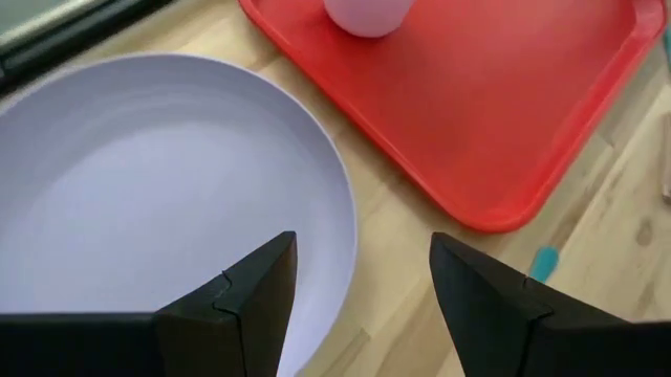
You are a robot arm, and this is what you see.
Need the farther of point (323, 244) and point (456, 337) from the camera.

Point (323, 244)

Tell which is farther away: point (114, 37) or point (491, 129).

Point (491, 129)

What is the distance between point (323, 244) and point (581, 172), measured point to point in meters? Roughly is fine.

0.28m

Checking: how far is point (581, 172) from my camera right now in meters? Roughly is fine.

0.35m

